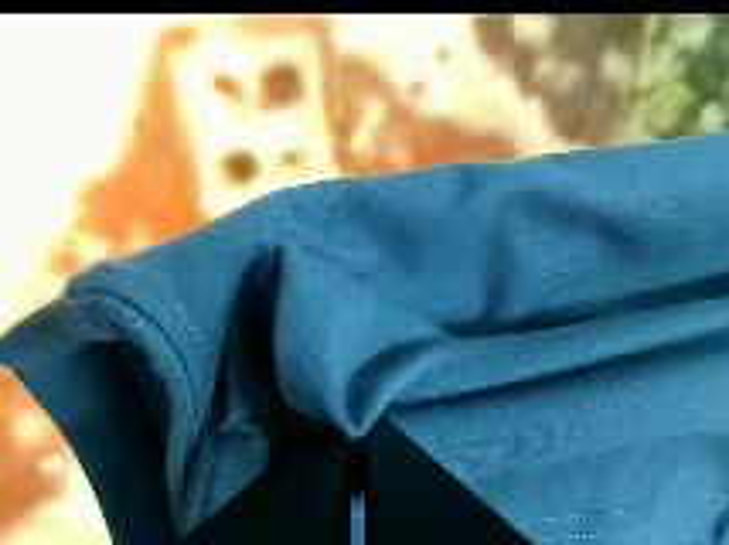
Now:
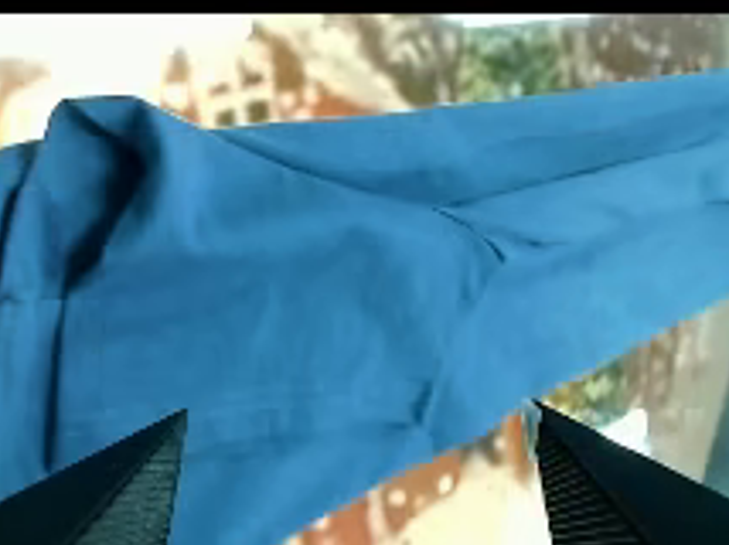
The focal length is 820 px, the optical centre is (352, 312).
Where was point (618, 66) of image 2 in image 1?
out of view
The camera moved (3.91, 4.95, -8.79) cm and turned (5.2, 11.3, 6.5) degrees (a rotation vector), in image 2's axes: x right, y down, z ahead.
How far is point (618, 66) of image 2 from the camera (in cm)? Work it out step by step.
In image 1: out of view, so can't triangulate
Depth by eye ~ 47.0 cm
